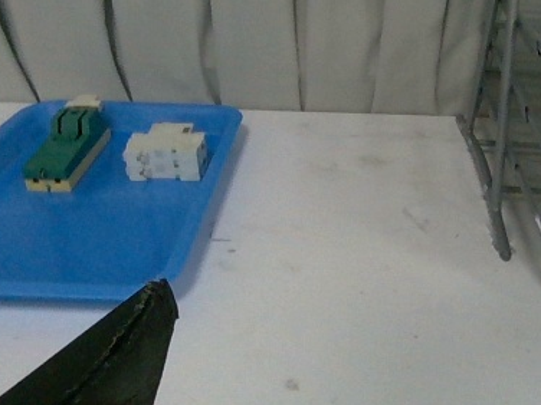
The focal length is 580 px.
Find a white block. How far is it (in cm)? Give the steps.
Location: (163, 154)
Edge pixels: (124, 152), (207, 152)
Size in pixels = 207 - 124 = 83 px
True size ~ 8.4 cm
Distance = focal length * true size / size in pixels = 580 * 8.4 / 83 = 58.7 cm
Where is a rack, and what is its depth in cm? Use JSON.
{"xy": [505, 101], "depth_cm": 52.3}
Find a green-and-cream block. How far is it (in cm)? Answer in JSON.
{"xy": [66, 151], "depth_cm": 60.4}
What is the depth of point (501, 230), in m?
0.534
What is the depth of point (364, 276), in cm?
48.7
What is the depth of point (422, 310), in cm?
45.4
